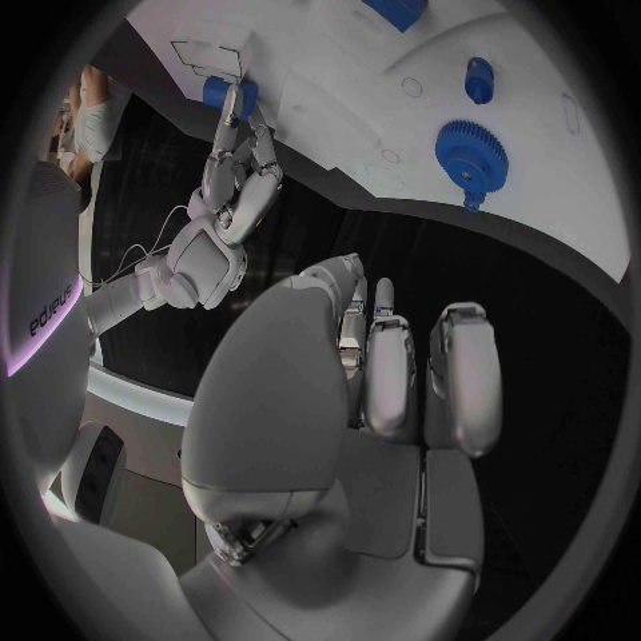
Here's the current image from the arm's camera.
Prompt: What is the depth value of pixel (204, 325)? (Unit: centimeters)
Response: 105 cm.

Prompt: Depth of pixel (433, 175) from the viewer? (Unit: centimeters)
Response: 16 cm.

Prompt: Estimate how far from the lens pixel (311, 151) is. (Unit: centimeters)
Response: 23 cm.

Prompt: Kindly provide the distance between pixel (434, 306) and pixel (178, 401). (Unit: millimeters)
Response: 1802 mm.

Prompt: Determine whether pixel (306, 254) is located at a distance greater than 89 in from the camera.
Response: No.

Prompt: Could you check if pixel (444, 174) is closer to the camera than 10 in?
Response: Yes.

